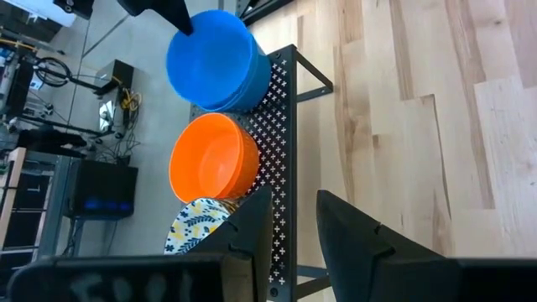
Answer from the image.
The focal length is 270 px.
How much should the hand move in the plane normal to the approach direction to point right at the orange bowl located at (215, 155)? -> Left 9.0 cm, down 8.0 cm
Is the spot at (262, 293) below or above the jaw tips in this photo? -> Below
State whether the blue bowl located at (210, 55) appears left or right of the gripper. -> Left
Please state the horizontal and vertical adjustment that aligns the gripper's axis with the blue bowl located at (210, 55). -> Left 9.5 cm, up 5.5 cm
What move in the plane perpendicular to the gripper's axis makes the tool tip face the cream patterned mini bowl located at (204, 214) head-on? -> Left 8.5 cm, down 11.2 cm
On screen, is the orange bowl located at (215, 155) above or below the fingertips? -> Above
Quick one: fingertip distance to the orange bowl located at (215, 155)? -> 29.3 cm
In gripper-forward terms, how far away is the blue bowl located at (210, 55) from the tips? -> 30.3 cm
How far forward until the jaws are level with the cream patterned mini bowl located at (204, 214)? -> 16.6 cm
